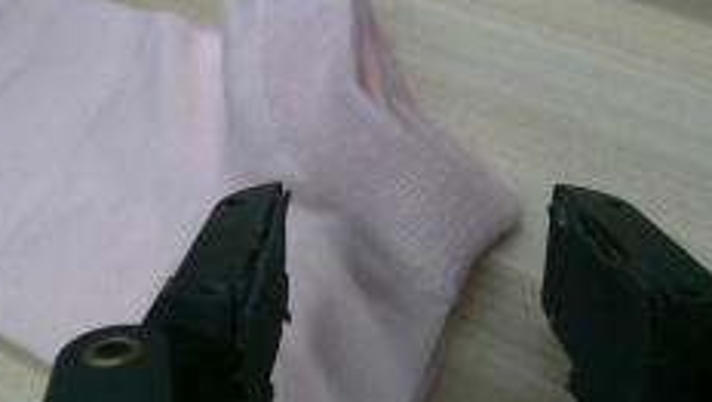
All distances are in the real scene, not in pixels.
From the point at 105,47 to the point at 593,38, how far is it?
110 millimetres

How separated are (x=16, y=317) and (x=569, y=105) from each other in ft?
0.380

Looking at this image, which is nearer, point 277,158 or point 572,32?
point 277,158

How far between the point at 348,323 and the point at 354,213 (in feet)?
0.056

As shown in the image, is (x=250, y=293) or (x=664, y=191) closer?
(x=250, y=293)

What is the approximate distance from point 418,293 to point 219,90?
6.2cm

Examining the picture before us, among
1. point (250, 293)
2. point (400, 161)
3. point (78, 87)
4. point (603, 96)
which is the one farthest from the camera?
point (78, 87)

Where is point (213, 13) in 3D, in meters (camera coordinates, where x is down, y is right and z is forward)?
(-0.046, -0.035, 0.162)

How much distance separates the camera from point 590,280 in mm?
80

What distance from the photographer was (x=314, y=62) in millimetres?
114

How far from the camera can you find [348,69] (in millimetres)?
111

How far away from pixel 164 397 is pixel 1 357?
97 mm

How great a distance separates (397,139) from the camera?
0.104 metres

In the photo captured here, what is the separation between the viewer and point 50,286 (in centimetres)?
12.7

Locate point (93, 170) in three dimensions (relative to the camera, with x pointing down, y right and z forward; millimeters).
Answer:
(-6, -54, 138)

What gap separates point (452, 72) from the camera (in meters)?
0.140

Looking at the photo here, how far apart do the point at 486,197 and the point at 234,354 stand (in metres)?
0.062

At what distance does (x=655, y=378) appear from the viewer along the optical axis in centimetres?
6.8

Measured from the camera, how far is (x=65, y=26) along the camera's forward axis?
16.3 cm

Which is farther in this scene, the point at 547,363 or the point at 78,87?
the point at 78,87

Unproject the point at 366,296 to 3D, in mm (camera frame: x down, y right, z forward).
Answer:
(15, 2, 103)

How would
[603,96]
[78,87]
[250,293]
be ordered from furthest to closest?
[78,87] → [603,96] → [250,293]

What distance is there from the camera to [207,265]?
74 millimetres
